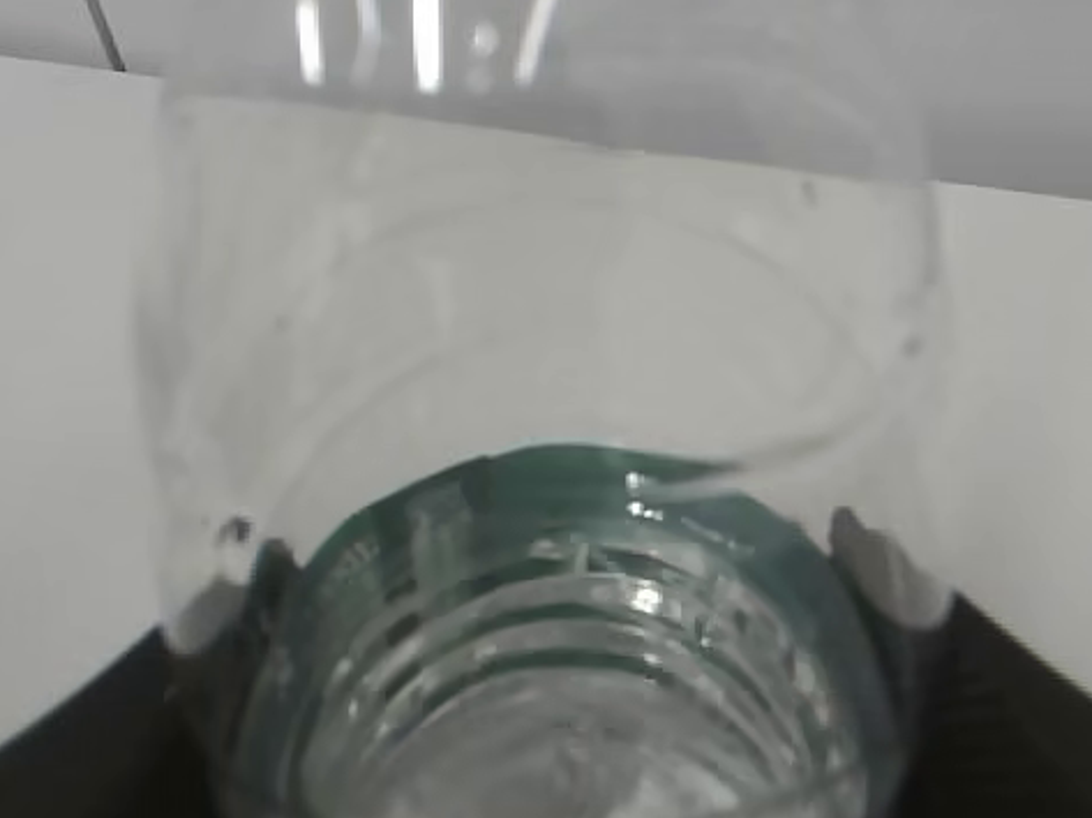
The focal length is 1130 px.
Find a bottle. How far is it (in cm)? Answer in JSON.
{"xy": [541, 278], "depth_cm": 29.2}
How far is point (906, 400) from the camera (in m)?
0.237
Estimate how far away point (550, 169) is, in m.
0.329
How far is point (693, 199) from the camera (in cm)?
30.8
